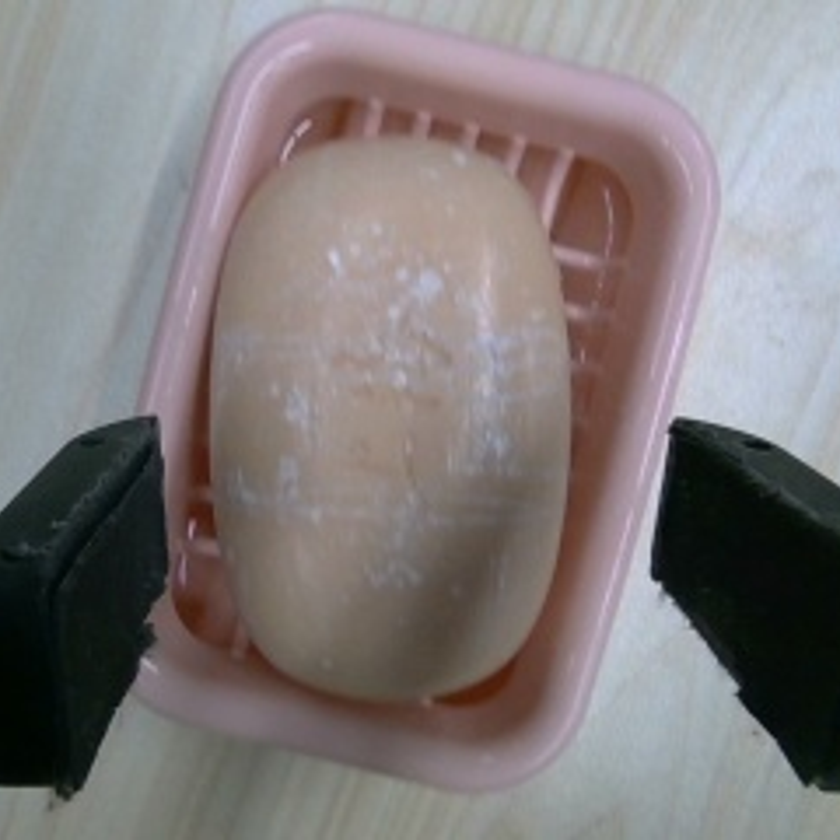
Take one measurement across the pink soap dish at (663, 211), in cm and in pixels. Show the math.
True span ≈ 12.1 cm
Edge pixels: (318, 754), (495, 48)
Span in pixels = √((495 − 318)² + (754 − 48)²) = 728 px
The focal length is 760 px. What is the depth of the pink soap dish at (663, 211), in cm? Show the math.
Distance = focal length × true span / span in pixels = 760 × 12.1 / 728 = 12.6 cm
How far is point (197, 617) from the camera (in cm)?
13.8
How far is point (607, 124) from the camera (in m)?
0.12
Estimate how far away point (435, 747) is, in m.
0.13
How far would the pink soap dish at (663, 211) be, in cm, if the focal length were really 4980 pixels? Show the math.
Distance = focal length × true span / span in pixels = 4980 × 12.1 / 728 = 82.8 cm
